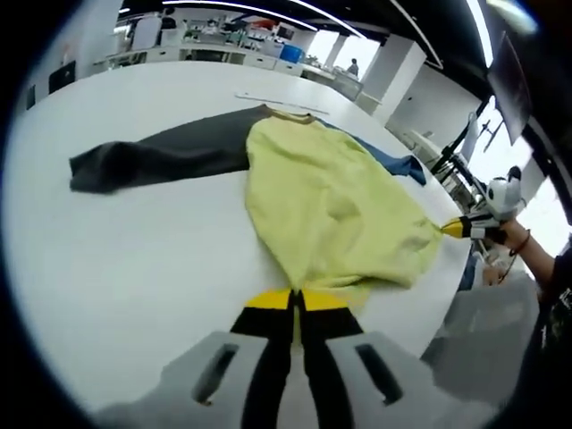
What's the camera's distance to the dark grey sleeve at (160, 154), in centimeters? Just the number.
16.1
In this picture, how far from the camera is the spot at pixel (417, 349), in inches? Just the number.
5.2
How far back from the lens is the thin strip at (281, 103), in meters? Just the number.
0.444
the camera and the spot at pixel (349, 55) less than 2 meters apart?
No.
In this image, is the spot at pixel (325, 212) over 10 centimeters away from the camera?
Yes.
